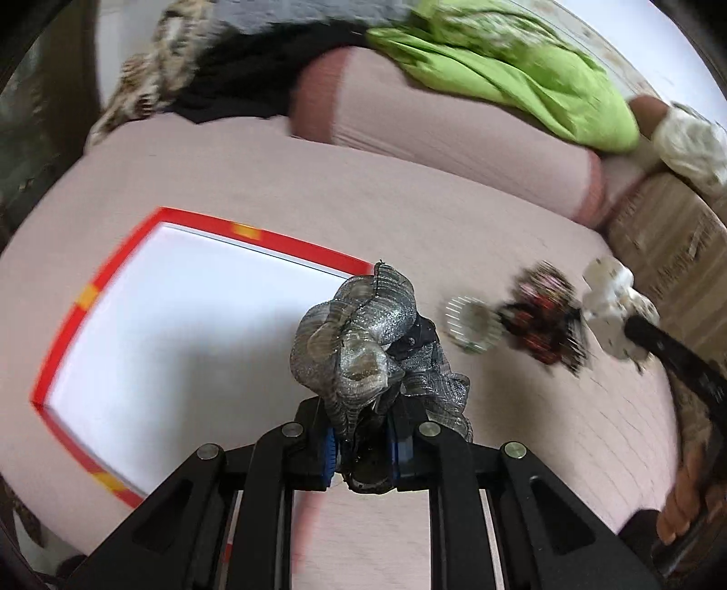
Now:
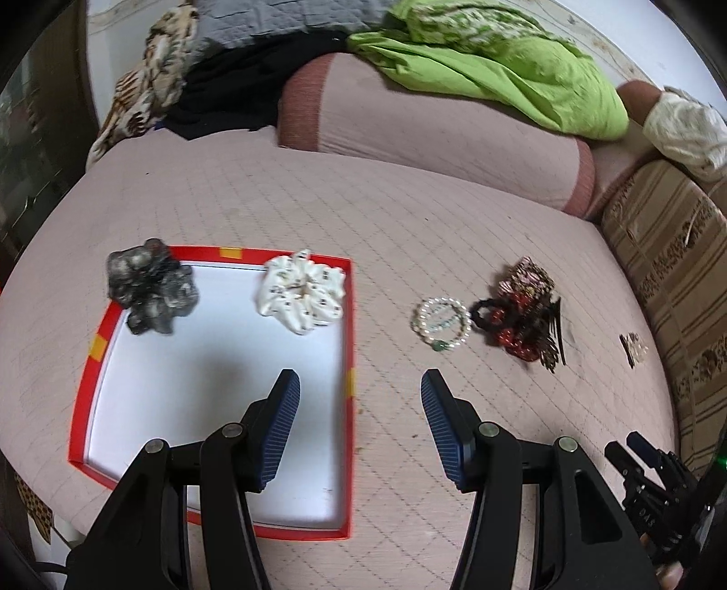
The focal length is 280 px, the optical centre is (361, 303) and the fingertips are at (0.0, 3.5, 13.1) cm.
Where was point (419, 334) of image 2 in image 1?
[447, 334]
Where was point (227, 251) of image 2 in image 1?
[242, 228]
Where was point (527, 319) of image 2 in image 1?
[549, 322]
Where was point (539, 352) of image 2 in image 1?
[562, 356]
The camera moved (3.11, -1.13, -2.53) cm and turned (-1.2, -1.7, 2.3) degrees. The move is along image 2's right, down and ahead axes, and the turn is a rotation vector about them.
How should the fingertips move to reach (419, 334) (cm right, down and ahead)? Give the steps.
Match in image 1: (447, 334)
Lens distortion: small
Without the rotation = (447, 334) rotated by (1.2, 1.7, -2.3) degrees = (457, 325)
Parallax in x = 457 - 419 = 38 px
Pixels from centre = 457 - 361 = 96 px
Depth = (focal length · move right - pixels from centre · move ahead) / parallax = (280 · 3.11 - 96 · (-2.53)) / 38 = (870.8 - (-242.88)) / 38 = 1113.68 / 38 = 29.3 cm
Right of the camera ≈ 6.2 cm
Down from the camera ≈ 3.3 cm
Offset = (right, down, depth) - fingertips = (6.2, 3.3, 29.3) - (0.0, 3.5, 13.1) = (6.2, -0.2, 16.2) cm
If I closed now, would that point be between the fingertips? no
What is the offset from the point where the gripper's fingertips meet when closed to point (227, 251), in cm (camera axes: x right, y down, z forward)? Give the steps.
Match in image 1: (242, 228)
Lens distortion: too large to triangulate
Estimated depth ≈ 28.0 cm
Right of the camera ≈ -14.8 cm
Down from the camera ≈ -5.8 cm
Offset = (right, down, depth) - fingertips = (-14.8, -5.8, 28.0) - (0.0, 3.5, 13.1) = (-14.8, -9.3, 14.9) cm
If I closed now, would that point be between the fingertips? no
